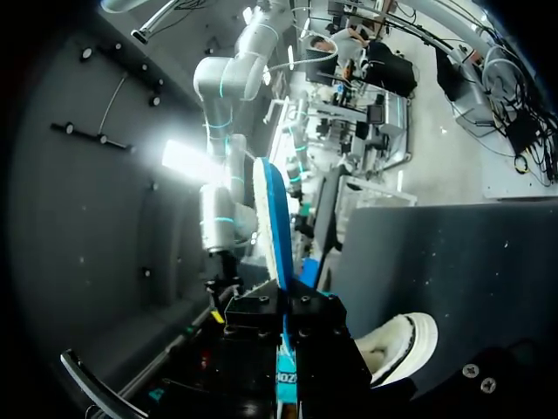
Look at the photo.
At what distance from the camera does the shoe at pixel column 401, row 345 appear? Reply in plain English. The distance between the lens and the shoe at pixel column 401, row 345 is 5.6in.
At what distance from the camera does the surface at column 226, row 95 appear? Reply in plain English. The distance between the lens and the surface at column 226, row 95 is 15.6in.
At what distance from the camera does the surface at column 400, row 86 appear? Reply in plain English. The distance between the lens and the surface at column 400, row 86 is 51.9in.
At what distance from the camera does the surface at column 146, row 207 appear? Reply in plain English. The distance between the lens and the surface at column 146, row 207 is 83.1in.
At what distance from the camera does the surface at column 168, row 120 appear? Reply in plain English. The distance between the lens and the surface at column 168, row 120 is 77.5in.
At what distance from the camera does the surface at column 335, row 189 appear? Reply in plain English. The distance between the lens and the surface at column 335, row 189 is 53.8in.
